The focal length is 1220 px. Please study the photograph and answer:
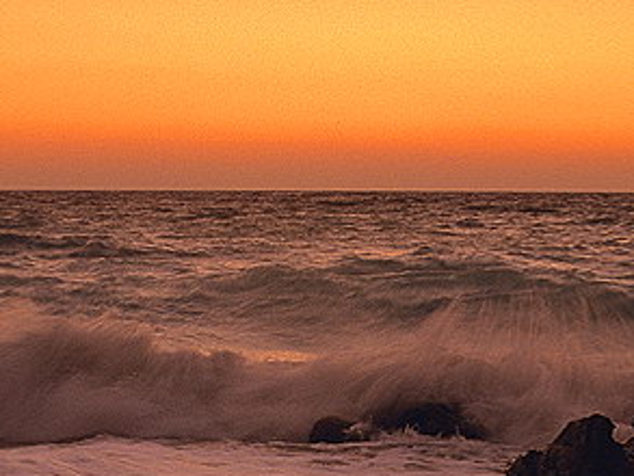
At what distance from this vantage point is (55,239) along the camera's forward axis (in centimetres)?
3175

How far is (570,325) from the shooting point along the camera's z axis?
16.6 m

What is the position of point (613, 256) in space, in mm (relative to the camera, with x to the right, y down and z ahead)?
(6238, 408, 26085)

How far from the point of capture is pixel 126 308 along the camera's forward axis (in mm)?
19346

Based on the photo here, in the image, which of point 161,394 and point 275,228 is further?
point 275,228

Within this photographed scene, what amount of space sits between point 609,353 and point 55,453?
6.77 m

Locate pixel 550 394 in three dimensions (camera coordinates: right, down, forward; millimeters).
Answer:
(2097, 1418, 11033)

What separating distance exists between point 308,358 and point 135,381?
3.27 metres

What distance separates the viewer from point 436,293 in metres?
20.1

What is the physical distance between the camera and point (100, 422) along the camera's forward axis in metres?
11.0

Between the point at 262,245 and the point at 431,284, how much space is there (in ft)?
34.8

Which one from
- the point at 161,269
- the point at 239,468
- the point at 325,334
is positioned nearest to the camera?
the point at 239,468

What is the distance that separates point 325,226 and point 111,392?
108 ft

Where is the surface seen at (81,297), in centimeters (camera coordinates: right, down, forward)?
(-402, 102, 2057)

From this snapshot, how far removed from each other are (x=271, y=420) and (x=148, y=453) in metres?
2.06

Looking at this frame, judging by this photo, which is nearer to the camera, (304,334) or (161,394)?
(161,394)

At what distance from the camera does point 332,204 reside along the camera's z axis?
263 feet

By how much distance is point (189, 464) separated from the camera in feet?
28.7

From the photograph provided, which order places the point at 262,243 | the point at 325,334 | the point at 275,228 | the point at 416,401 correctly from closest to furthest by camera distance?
the point at 416,401 < the point at 325,334 < the point at 262,243 < the point at 275,228

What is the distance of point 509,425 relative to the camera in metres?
10.3

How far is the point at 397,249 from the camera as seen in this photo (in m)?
29.3

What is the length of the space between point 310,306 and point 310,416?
8675 millimetres

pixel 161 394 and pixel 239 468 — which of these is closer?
pixel 239 468
